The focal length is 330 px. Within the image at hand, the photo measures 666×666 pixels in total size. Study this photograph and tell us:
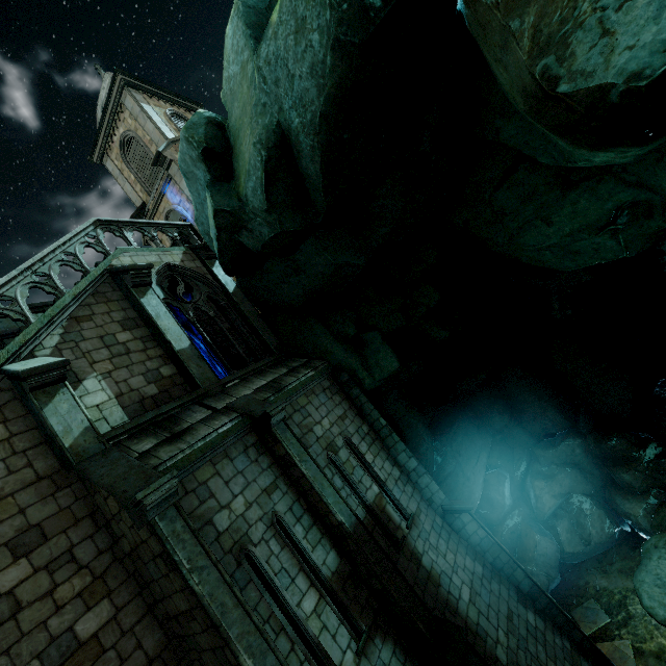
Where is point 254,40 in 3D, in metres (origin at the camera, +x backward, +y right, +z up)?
(-6.24, -1.47, 5.49)

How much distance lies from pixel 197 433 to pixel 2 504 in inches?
123

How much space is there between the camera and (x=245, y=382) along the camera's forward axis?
381 inches

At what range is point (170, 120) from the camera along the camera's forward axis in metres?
19.3

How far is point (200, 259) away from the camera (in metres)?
12.2

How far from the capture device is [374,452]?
1067 centimetres

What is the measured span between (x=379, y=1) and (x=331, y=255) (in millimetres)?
4632

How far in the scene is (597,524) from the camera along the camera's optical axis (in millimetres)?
15070

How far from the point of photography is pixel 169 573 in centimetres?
539

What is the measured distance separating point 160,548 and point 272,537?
7.75 ft

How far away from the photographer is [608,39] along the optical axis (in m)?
2.88

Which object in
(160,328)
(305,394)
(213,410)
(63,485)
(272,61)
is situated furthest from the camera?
(305,394)

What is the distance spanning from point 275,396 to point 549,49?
27.3ft

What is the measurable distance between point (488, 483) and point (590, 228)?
13730 millimetres

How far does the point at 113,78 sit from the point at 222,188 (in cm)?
1738

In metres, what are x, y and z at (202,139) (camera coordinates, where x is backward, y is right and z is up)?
(-7.42, -2.91, 4.30)

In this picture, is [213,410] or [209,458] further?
[213,410]

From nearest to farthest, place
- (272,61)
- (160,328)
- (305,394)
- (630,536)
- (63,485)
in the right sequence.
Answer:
(272,61) → (63,485) → (160,328) → (305,394) → (630,536)

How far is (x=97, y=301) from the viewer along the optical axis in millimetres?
8891

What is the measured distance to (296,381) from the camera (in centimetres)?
1004

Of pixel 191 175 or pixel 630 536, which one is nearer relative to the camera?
pixel 191 175

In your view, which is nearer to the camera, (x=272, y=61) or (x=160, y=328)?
(x=272, y=61)

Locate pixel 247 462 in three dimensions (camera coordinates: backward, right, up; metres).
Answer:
(-7.66, -1.98, -2.98)
